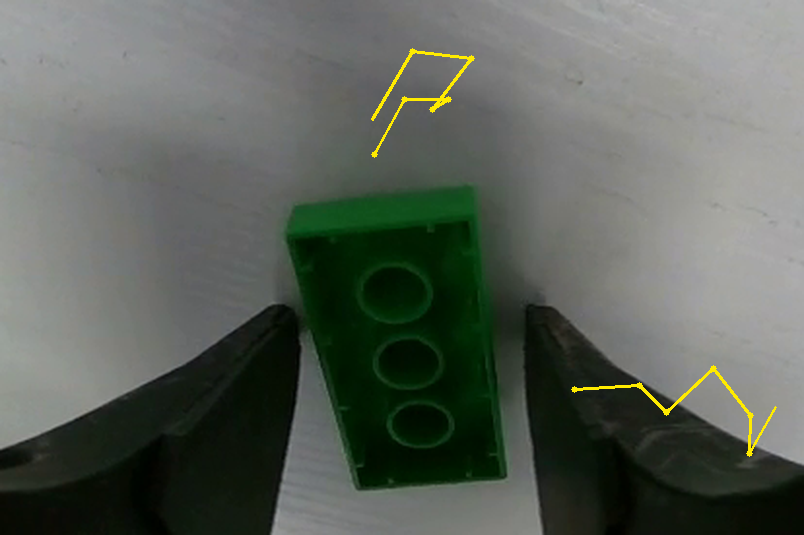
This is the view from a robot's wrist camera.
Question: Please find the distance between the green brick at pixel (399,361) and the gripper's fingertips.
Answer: 0.01 m

